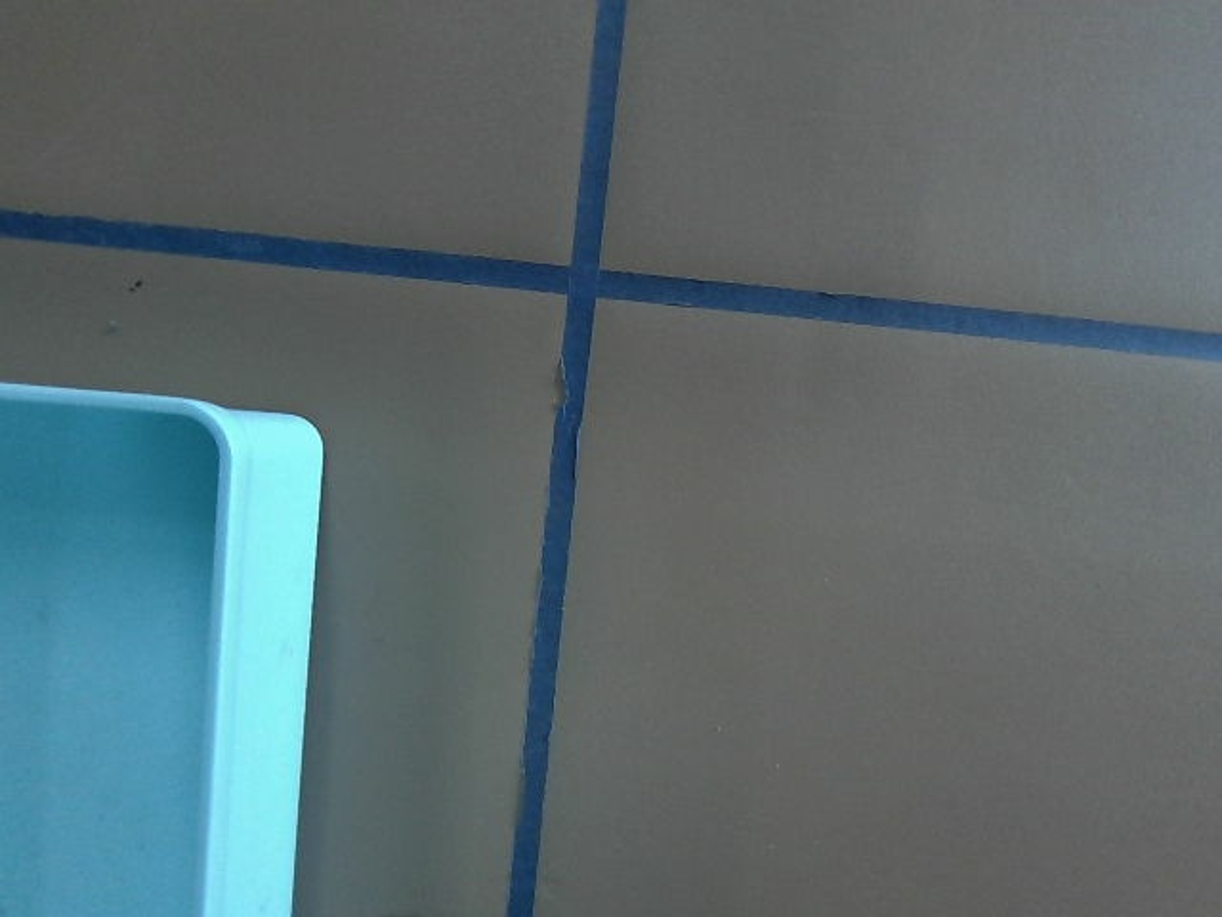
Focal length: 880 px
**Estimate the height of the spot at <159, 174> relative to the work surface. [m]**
0.00

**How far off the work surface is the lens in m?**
0.33

